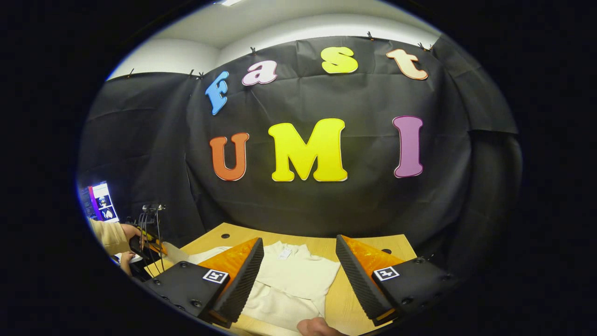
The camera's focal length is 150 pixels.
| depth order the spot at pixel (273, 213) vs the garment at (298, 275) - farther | The spot at pixel (273, 213) |
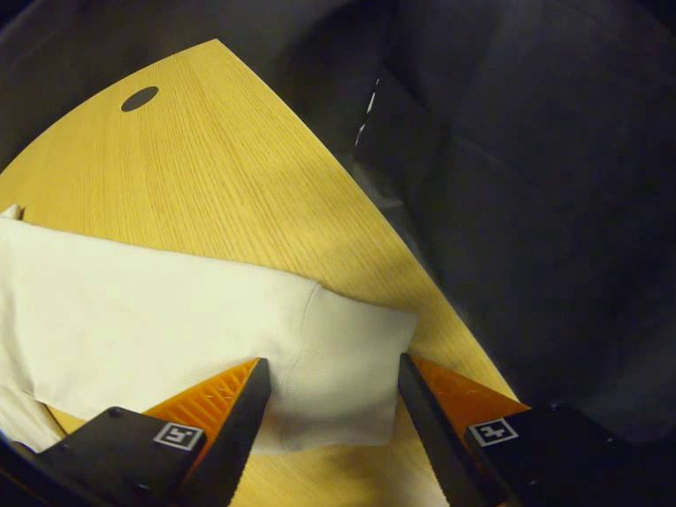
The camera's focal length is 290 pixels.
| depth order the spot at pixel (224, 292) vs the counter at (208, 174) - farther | The counter at (208, 174) |
